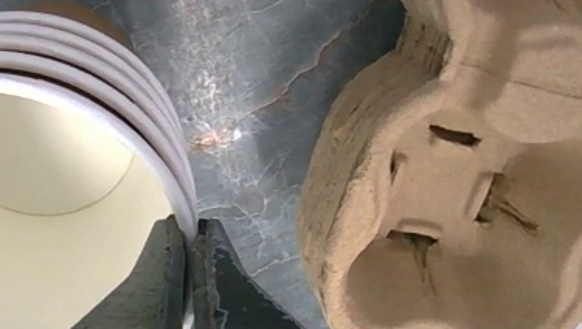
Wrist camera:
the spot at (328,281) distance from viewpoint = 22.8 centimeters
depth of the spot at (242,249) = 31.1 centimeters
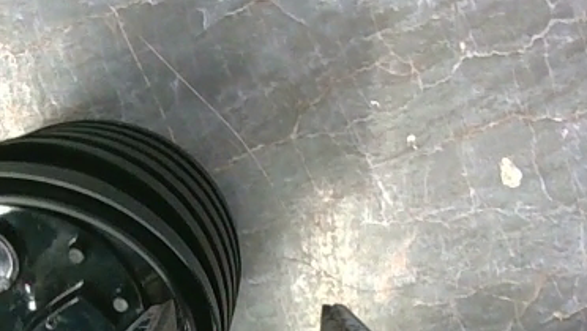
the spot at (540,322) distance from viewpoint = 24.3 centimeters
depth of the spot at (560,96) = 22.2 centimeters
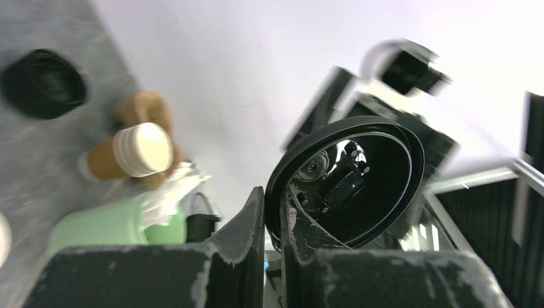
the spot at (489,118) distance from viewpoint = 76.3 centimeters
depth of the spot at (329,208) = 17.3 centimeters
